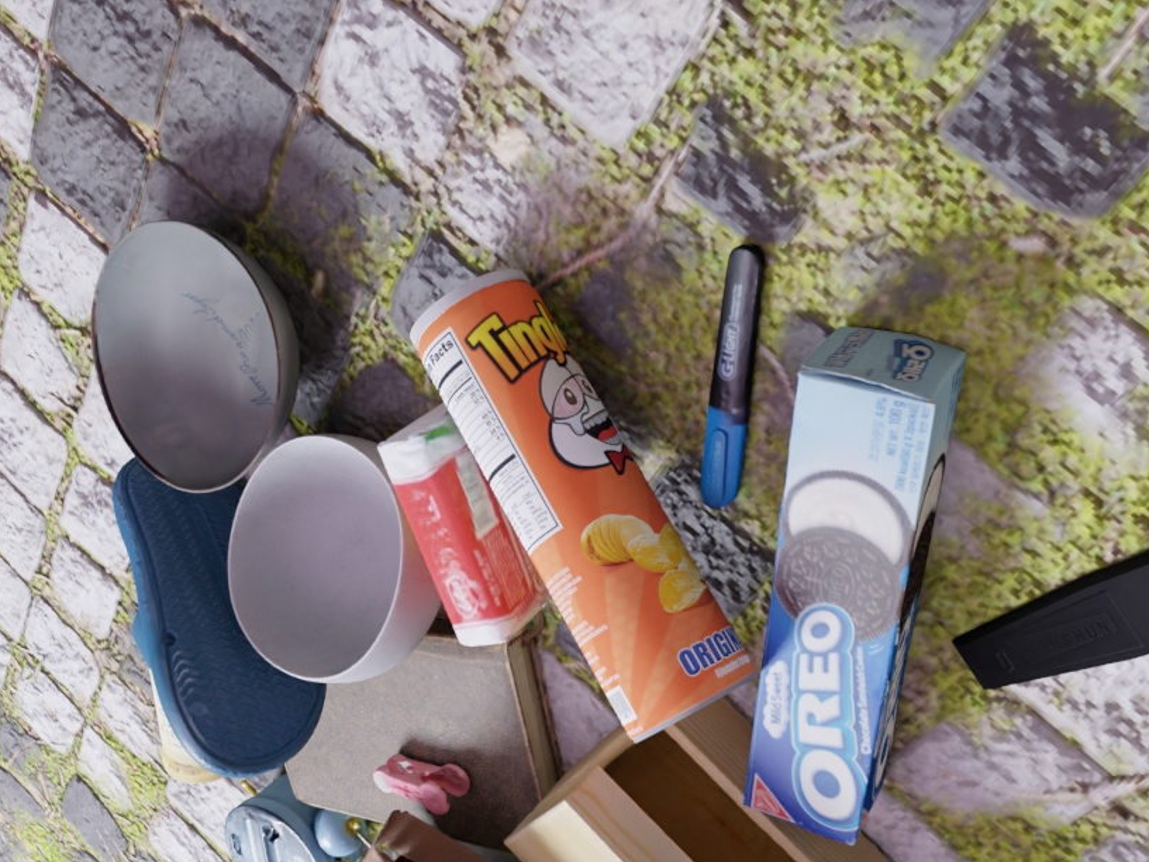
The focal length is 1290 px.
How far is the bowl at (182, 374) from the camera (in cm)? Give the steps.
Edge pixels: (191, 224), (191, 492)
Real span across the line of sight ≈ 14.7 cm
Span in the image = 492 - 224 = 268 px
Depth = focal length × real span / span in the image = 1290 × 14.7 / 268 = 70.8 cm
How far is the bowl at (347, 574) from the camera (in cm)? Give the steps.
Edge pixels: (333, 435), (333, 684)
Real span across the line of sight ≈ 13.6 cm
Span in the image = 684 - 435 = 249 px
Depth = focal length × real span / span in the image = 1290 × 13.6 / 249 = 70.5 cm
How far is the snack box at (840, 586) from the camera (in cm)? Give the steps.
Edge pixels: (889, 331), (794, 824)
Real span across the line of sight ≈ 21.6 cm
Span in the image = √((889 - 794)² + (824 - 331)²) = 502 px
Depth = focal length × real span / span in the image = 1290 × 21.6 / 502 = 55.5 cm
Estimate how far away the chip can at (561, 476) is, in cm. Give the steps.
Edge pixels: (460, 285), (699, 708)
Real span across the line of sight ≈ 21.8 cm
Span in the image = √((699 - 460)² + (708 - 285)²) = 486 px
Depth = focal length × real span / span in the image = 1290 × 21.8 / 486 = 57.9 cm
